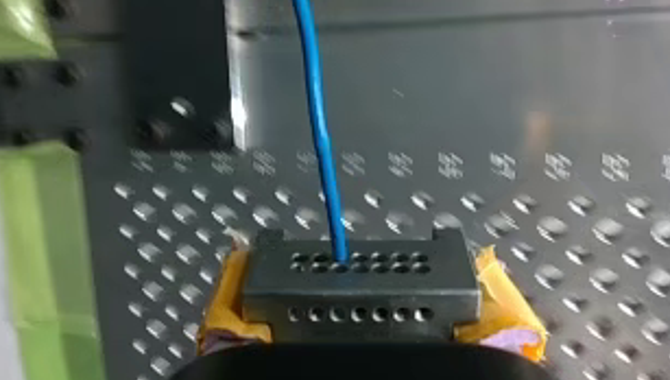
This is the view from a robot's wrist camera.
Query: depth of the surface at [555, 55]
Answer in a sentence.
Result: I'd estimate 237 mm.
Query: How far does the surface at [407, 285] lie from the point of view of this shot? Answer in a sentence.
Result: The depth is 119 mm.
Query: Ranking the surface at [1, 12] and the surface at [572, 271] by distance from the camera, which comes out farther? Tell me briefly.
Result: The surface at [1, 12], I'd say.
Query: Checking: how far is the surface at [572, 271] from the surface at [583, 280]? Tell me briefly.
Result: Roughly 5 mm in a straight line.
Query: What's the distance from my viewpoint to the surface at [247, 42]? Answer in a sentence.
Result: Its depth is about 271 mm.
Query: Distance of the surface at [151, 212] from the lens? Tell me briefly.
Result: 307 mm from the camera.
